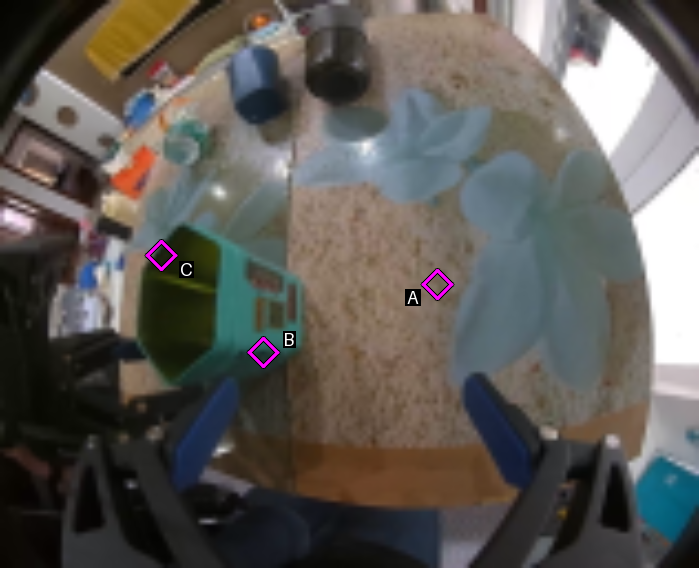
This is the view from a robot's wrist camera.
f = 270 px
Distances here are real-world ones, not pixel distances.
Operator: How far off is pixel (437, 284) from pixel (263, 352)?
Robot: 121 millimeters
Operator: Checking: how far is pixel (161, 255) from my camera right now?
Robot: 134 millimeters
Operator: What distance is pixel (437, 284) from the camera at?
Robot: 176 millimeters
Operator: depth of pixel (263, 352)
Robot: 151 millimeters
